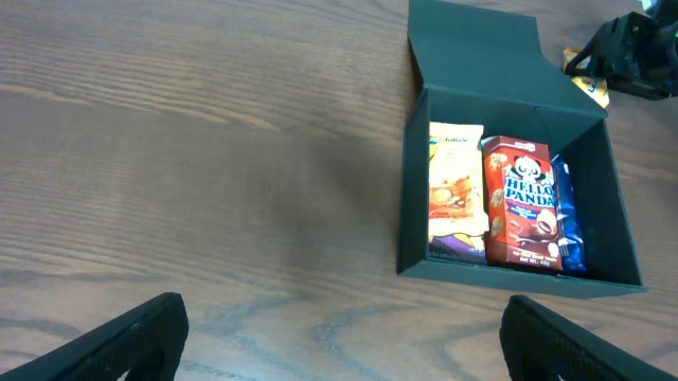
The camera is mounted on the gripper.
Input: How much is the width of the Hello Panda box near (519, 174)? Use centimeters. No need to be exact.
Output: 7
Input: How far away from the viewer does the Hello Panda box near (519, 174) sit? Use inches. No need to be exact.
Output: 14
